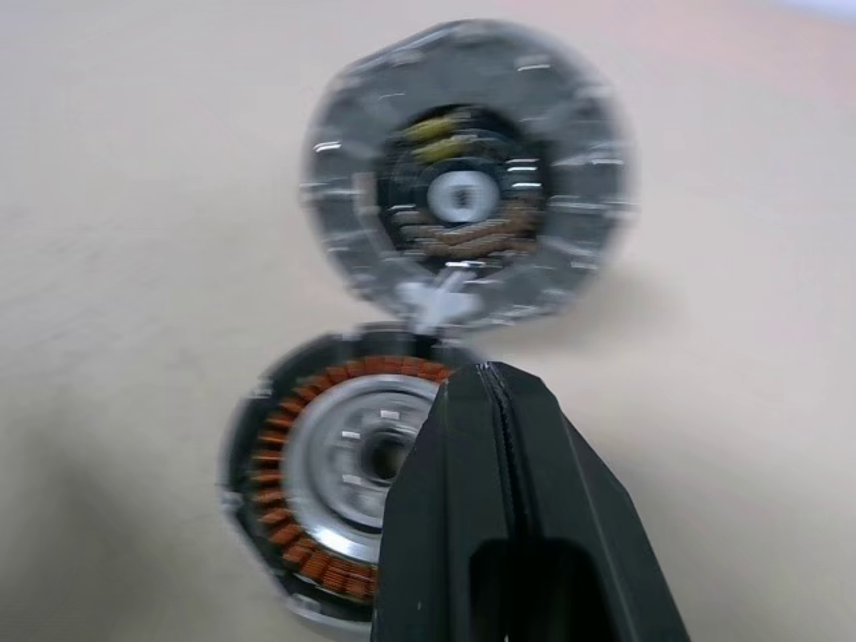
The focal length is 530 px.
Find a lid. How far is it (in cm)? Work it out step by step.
Location: (464, 167)
Opposite edges: (317, 229), (615, 127)
Size in the image = √((615 - 317)² + (229 - 127)²) = 315 px
Physical size ≈ 9.1 cm
Distance = focal length · physical size / size in the image = 530 · 9.1 / 315 = 15.3 cm
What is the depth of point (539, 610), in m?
0.063
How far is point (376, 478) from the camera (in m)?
0.151
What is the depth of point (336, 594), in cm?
13.1
